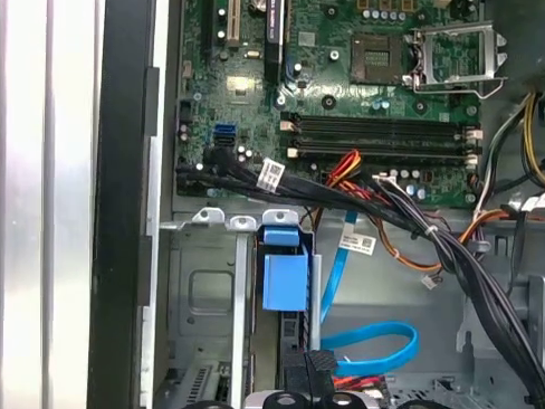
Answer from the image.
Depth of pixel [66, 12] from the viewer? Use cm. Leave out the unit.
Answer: 36.6
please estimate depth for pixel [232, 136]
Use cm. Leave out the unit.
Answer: 34.6
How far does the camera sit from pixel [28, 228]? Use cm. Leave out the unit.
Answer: 36.3
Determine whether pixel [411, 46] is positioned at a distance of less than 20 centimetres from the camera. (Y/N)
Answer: N.
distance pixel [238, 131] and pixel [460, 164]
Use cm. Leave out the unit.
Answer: 18.0
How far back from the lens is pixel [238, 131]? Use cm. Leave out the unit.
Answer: 35.1
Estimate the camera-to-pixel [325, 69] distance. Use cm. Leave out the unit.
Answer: 35.6
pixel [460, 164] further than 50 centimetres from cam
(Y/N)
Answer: N.
